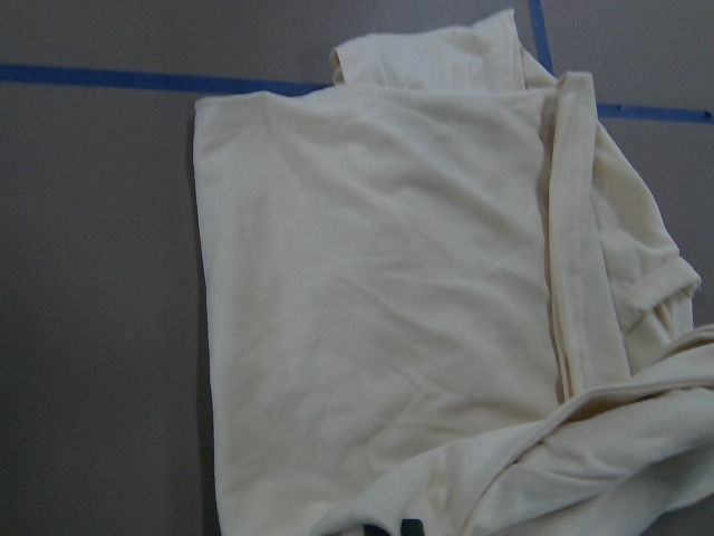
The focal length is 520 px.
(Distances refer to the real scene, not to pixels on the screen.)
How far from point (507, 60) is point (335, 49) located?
0.118 m

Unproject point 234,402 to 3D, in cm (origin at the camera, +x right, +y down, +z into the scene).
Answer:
(-5.9, 6.3, 24.9)

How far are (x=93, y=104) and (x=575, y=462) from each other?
0.972 feet

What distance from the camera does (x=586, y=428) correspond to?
0.755 ft

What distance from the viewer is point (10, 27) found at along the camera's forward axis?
27.8 cm

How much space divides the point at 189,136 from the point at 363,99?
0.329ft

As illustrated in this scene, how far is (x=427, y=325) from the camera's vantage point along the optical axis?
28.0 cm

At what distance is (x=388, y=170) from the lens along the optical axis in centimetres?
29.5

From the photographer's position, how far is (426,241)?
292 mm

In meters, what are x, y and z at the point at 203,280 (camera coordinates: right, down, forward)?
(-0.080, 0.005, 0.269)

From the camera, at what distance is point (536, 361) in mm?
293

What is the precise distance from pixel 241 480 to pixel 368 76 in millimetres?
229

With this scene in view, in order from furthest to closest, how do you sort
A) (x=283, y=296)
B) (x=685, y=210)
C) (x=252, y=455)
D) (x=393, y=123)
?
(x=685, y=210), (x=393, y=123), (x=283, y=296), (x=252, y=455)

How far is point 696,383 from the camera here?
0.235 metres

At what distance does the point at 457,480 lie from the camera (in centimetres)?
21.8

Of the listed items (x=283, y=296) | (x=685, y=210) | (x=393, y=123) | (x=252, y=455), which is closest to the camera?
(x=252, y=455)

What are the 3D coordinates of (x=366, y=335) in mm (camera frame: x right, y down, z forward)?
(5, 33, 269)

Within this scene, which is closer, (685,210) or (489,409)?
(489,409)

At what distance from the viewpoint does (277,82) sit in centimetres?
30.1

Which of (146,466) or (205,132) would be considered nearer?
(146,466)

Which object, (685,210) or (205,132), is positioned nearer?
(205,132)

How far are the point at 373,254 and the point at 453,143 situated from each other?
0.290 feet

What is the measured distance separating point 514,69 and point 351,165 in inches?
5.52
